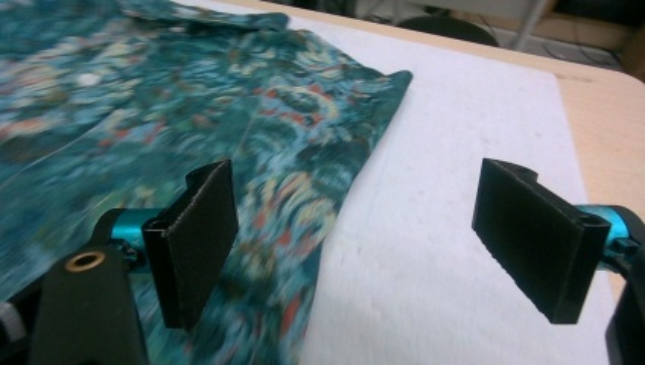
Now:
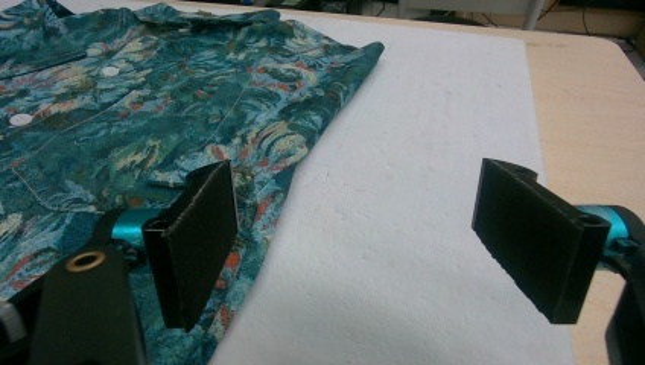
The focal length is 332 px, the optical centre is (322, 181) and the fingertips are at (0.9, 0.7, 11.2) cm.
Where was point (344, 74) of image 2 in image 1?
[372, 112]
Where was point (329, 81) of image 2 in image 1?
[355, 120]
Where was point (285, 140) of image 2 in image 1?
[311, 208]
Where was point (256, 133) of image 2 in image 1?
[272, 189]
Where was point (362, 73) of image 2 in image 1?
[391, 111]
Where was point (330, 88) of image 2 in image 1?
[358, 133]
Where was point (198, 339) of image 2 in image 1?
out of view
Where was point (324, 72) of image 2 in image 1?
[346, 102]
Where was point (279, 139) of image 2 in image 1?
[303, 205]
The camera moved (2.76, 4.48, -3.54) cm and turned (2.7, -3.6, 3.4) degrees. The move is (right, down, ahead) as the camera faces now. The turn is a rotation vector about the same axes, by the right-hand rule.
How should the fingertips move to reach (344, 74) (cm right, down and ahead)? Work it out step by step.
Same point in image 1: (372, 112)
Lens distortion: small
Without the rotation = (372, 112) rotated by (-2.7, 3.6, -3.4) degrees = (389, 124)
Disparity in y = 124 - 74 = 50 px
Pixels from centre = 124 - 181 = -57 px
Depth = (focal length × move down - pixels from centre × move ahead) / disparity = (332 × 4.48 - (-57) × (-3.54)) / 50 = (1487.36 - 201.78) / 50 = 1285.58 / 50 = 25.7 cm
Right of the camera = (x - centre x) × depth / focal length = (344 - 322) × 25.7 / 332 = 1.7 cm
Down from the camera = (y - centre y) × depth / focal length = (74 - 181) × 25.7 / 332 = -8.3 cm
Offset = (right, down, depth) - fingertips = (1.7, -8.3, 25.7) - (0.9, 0.7, 11.2) = (0.8, -9.0, 14.5) cm
Between the fingers? no
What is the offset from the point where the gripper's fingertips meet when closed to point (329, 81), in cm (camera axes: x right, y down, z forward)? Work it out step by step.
Same point in image 1: (355, 120)
Lens distortion: small
Without the rotation = (355, 120) rotated by (-2.7, 3.6, -3.4) degrees = (373, 133)
Disparity in y = 133 - 81 = 52 px
Pixels from centre = 133 - 181 = -48 px
Depth = (focal length × move down - pixels from centre × move ahead) / disparity = (332 × 4.48 - (-48) × (-3.54)) / 52 = (1487.36 - 169.92) / 52 = 1317.44 / 52 = 25.3 cm
Right of the camera = (x - centre x) × depth / focal length = (329 - 322) × 25.3 / 332 = 0.5 cm
Down from the camera = (y - centre y) × depth / focal length = (81 - 181) × 25.3 / 332 = -7.6 cm
Offset = (right, down, depth) - fingertips = (0.5, -7.6, 25.3) - (0.9, 0.7, 11.2) = (-0.4, -8.3, 14.1) cm
Between the fingers? no
